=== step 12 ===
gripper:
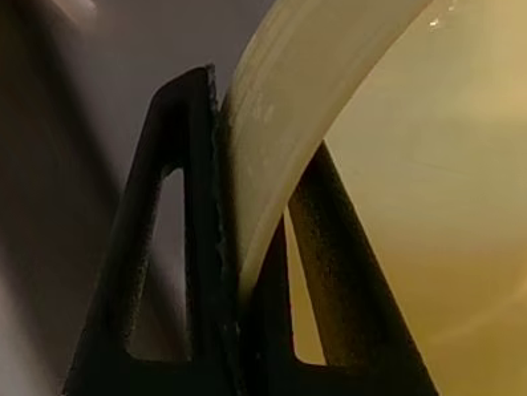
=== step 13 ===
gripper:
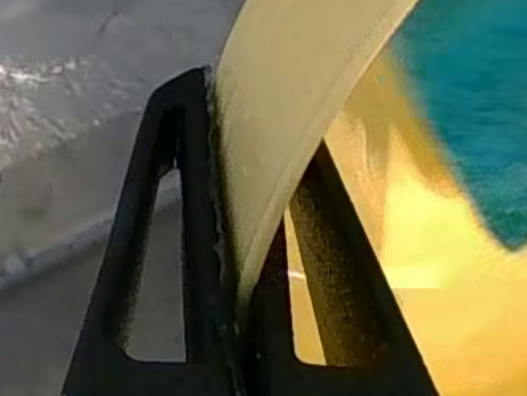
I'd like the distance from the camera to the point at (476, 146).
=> 15.6 centimetres.
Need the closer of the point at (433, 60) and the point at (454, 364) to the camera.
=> The point at (433, 60).
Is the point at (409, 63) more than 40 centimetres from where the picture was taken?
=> No.
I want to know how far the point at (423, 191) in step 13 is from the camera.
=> 16.4 centimetres.
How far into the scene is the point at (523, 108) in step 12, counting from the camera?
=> 16.7 centimetres.
